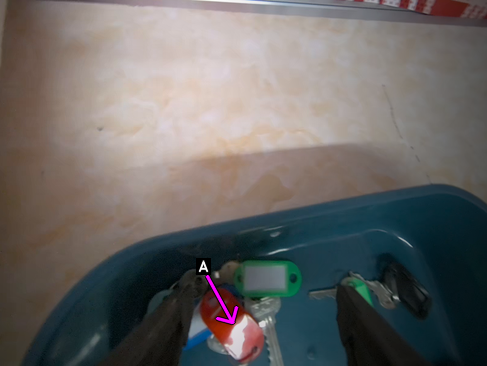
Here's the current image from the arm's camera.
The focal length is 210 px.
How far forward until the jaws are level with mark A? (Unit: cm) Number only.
1.6
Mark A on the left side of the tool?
yes
